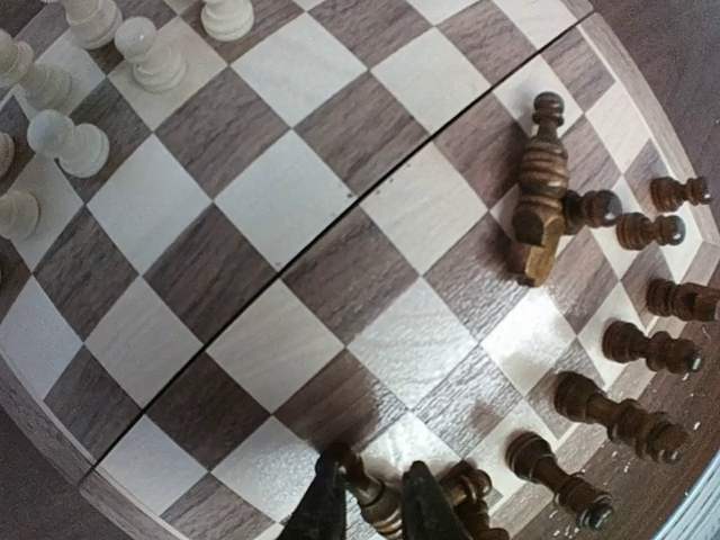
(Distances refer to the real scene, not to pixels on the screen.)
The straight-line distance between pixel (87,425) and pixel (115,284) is 5.0 centimeters.
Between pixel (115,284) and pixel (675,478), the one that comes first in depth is pixel (115,284).
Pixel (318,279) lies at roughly 10.6 centimeters from the camera.
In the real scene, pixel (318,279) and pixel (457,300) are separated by 4.3 centimeters, point to point.
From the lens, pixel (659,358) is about 10.2 centimeters away.
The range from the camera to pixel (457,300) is 11.5 centimeters.
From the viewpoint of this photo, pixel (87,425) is 9.5 centimeters away.
